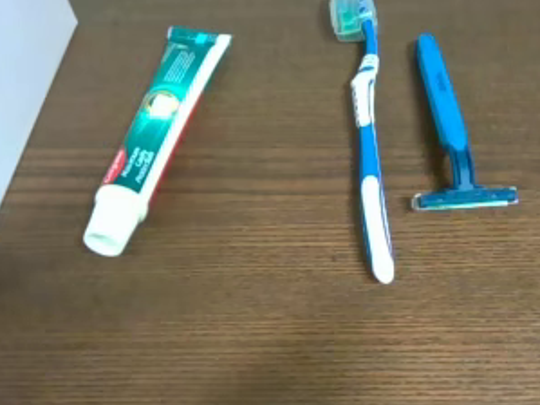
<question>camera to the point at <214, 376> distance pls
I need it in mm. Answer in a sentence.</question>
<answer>From the lens, the point at <214, 376> is about 215 mm away.</answer>
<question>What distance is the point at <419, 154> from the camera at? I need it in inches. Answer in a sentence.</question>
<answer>In this image, the depth of the point at <419, 154> is roughly 11 in.</answer>
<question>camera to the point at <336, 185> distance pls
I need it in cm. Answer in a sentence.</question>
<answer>In this image, the depth of the point at <336, 185> is roughly 27 cm.</answer>
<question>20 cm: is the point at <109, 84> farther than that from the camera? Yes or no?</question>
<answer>Yes.</answer>
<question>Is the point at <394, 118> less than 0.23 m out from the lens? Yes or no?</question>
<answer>No.</answer>
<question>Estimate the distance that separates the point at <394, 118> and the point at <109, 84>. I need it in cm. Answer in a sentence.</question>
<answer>The straight-line distance between the point at <394, 118> and the point at <109, 84> is 15 cm.</answer>
